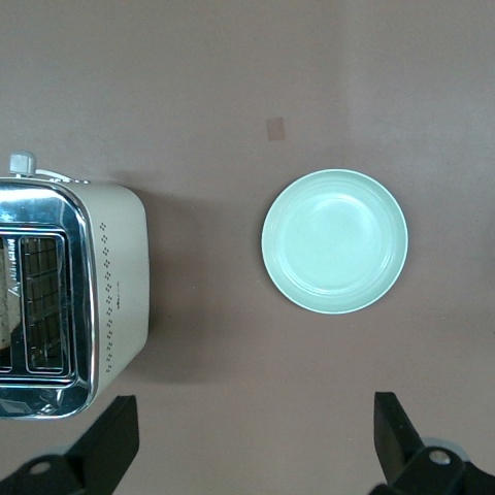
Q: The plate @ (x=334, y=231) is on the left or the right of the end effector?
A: Hmm, right.
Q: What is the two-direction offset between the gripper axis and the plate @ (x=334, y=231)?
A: Move 80 millimeters right and 56 millimeters up.
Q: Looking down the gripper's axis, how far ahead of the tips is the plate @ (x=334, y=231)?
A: 399 millimeters along the approach axis.
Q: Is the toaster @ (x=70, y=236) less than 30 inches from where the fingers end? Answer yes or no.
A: yes
